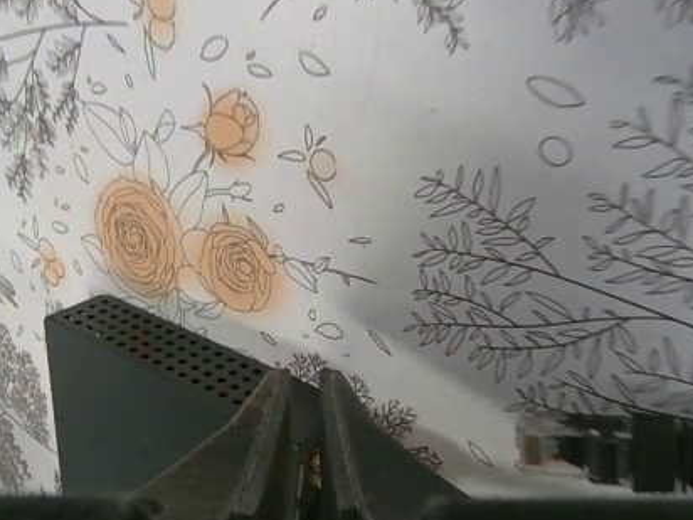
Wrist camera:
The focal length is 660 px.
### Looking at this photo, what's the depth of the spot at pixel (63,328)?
19.9 centimeters.

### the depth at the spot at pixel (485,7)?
13.3 centimeters.

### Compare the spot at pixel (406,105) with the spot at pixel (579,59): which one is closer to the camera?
The spot at pixel (579,59).

